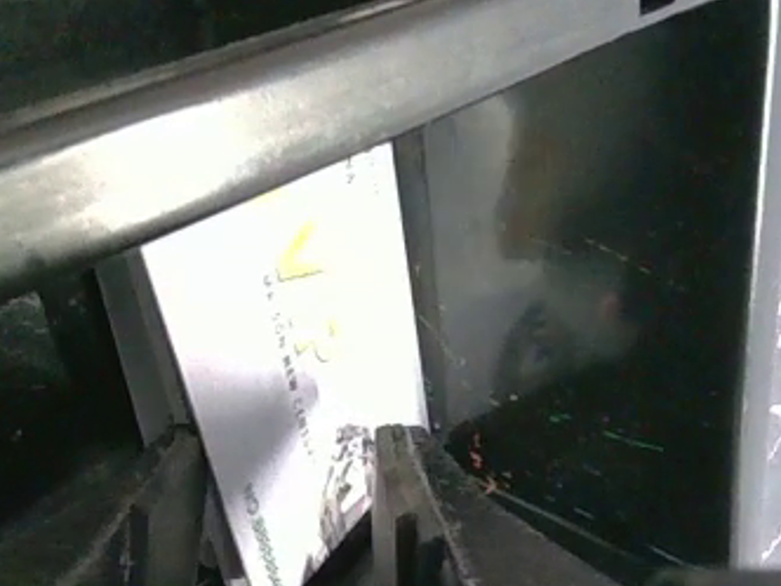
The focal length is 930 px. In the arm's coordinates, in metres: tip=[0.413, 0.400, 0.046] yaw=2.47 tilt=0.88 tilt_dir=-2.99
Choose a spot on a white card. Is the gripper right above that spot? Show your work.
White card: at (285, 311)
Where the gripper would land: (255, 422)
Offset right in the image ≈ 0.007 m
Offset up in the image ≈ 0.018 m
Image right, in the arm's axes = (cos(yaw), sin(yaw)) = (cos(2.47), sin(2.47)) = (-0.783, 0.622)
Image up, in the arm's axes = (-sin(yaw), cos(yaw)) = (-0.622, -0.783)
Move = offset right * image right + offset up * image up = 0.007 * (-0.783, 0.622) + 0.018 * (-0.622, -0.783) = (-0.017, -0.010) m
New position = tip + move = (0.413, 0.400) + (-0.017, -0.010) = (0.396, 0.390) m
Length of the move = sqrt((-0.017)^2 + (-0.010)^2) = 0.01972 m
Lined up (within 0.02 m)? 0.01972 < 0.02, so yes
